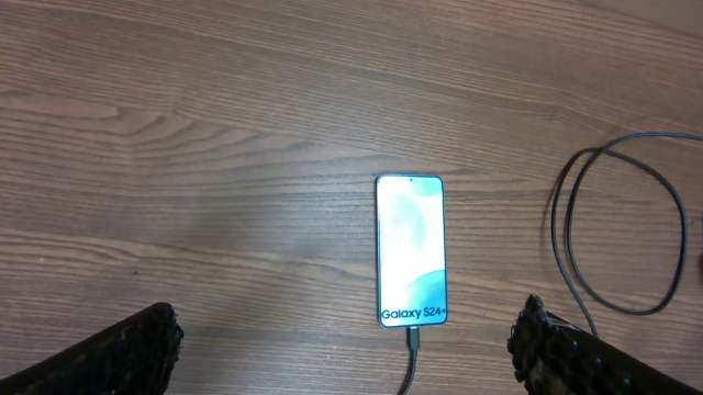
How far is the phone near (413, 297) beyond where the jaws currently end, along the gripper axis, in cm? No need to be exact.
about 22 cm

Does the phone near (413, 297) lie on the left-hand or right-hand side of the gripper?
right

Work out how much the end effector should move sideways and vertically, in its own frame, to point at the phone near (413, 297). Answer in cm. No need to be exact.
right: 6 cm, down: 18 cm

